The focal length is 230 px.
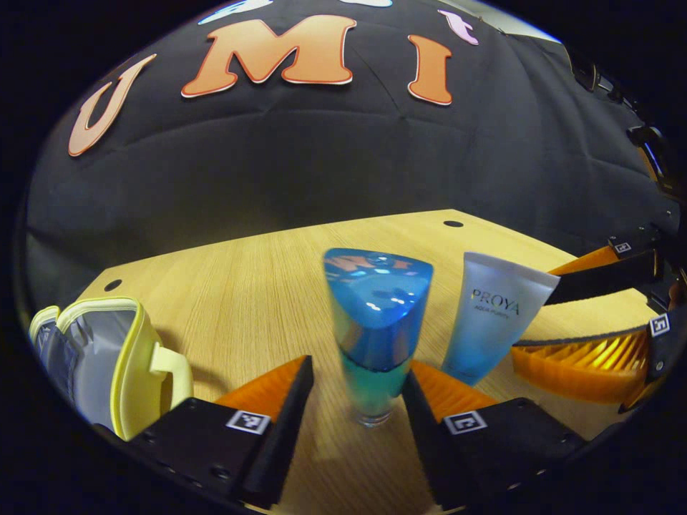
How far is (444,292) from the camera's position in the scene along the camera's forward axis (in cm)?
29.5

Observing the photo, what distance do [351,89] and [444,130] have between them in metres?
0.318

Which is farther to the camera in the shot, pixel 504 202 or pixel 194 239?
pixel 504 202

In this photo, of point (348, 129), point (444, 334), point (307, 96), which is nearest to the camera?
point (444, 334)

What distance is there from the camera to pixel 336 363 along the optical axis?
199 millimetres

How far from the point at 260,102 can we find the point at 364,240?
429 mm

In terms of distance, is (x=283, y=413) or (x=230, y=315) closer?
(x=283, y=413)

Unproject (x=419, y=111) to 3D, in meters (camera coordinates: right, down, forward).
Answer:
(0.201, -0.459, 0.486)

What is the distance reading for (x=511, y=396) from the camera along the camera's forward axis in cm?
12.8

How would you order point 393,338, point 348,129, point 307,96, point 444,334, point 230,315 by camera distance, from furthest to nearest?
point 348,129 > point 307,96 > point 230,315 > point 444,334 > point 393,338

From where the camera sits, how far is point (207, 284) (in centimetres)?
34.6

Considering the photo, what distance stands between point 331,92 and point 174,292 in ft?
1.897

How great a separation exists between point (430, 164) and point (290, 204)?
43.0 centimetres

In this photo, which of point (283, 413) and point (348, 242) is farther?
point (348, 242)

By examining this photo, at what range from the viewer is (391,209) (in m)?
0.654

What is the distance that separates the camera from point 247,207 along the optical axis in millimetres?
501

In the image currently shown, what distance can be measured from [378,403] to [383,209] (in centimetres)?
60.4

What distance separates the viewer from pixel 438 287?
1.007 feet

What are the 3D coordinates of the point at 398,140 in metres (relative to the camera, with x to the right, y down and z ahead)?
(0.140, -0.354, 0.523)

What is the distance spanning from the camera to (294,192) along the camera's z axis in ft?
1.725

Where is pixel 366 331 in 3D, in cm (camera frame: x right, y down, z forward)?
(0.7, 2.7, 7.1)

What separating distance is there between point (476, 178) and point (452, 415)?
0.874m

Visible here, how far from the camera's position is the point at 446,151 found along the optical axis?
0.596 meters
